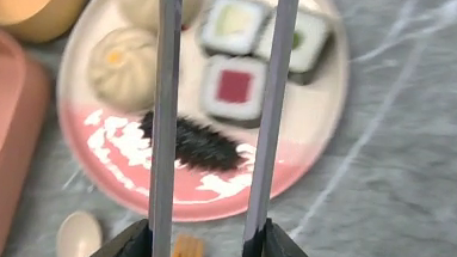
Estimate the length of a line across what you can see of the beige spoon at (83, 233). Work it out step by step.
True span: about 3.6 cm
Edges: (56, 247), (99, 226)
Span in the image = sqrt((99 - 56)^2 + (247 - 226)^2) = 48 px
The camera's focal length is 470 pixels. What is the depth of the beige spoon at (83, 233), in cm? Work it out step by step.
Distance from the camera = focal length * true span / span in the image = 470 * 3.6 / 48 = 35.2 cm
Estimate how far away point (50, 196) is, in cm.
35.5
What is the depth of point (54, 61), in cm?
37.3
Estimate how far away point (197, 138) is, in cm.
31.1
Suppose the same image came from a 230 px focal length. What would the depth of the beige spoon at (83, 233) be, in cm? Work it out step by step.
Distance from the camera = focal length * true span / span in the image = 230 * 3.6 / 48 = 17.2 cm
